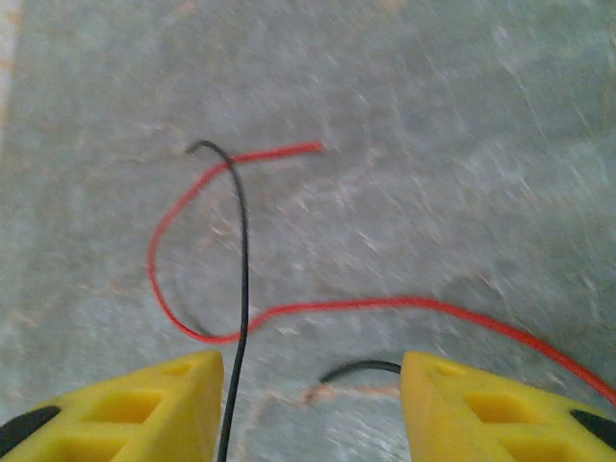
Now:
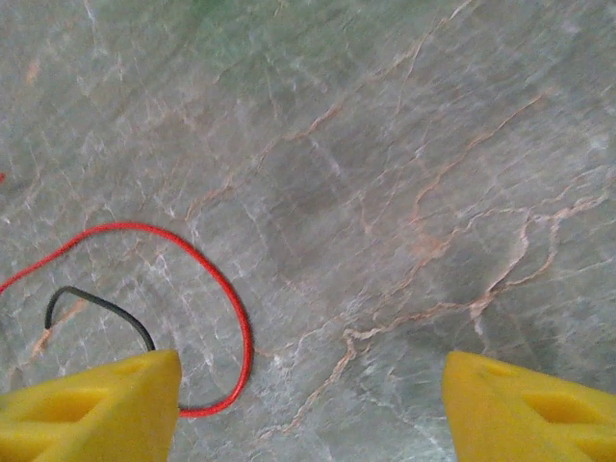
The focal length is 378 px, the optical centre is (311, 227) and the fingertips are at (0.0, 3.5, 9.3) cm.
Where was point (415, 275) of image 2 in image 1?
out of view
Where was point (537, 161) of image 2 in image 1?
out of view
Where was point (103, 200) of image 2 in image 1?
[491, 270]
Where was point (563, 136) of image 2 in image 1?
out of view
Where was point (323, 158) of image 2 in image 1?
out of view
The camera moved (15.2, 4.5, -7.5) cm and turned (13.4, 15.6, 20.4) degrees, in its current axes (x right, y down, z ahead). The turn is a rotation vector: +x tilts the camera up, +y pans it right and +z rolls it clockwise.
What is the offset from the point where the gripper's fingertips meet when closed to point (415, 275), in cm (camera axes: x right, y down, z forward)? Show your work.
Match in image 1: out of view, so can't triangulate
Depth by eye ≈ 14.1 cm
Right of the camera = (x − centre x) × depth ÷ focal length = (415 − 311) × 14.1 ÷ 378 = 3.9 cm
Down from the camera = (y − centre y) × depth ÷ focal length = (275 − 227) × 14.1 ÷ 378 = 1.8 cm
From the fingertips = (right, down, depth) − fingertips = (3.9, 1.8, 14.1) − (0.0, 3.5, 9.3) = (3.9, -1.7, 4.8) cm
If I closed now, would that point be between the fingertips? no
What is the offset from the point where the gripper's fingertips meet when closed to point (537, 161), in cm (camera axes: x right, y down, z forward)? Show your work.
Match in image 1: out of view, so can't triangulate
Depth by eye ≈ 12.9 cm
Right of the camera = (x − centre x) × depth ÷ focal length = (537 − 311) × 12.9 ÷ 378 = 7.7 cm
Down from the camera = (y − centre y) × depth ÷ focal length = (161 − 227) × 12.9 ÷ 378 = -2.3 cm
From the fingertips = (right, down, depth) − fingertips = (7.7, -2.3, 12.9) − (0.0, 3.5, 9.3) = (7.7, -5.8, 3.6) cm
If I closed now, would that point be between the fingertips? no
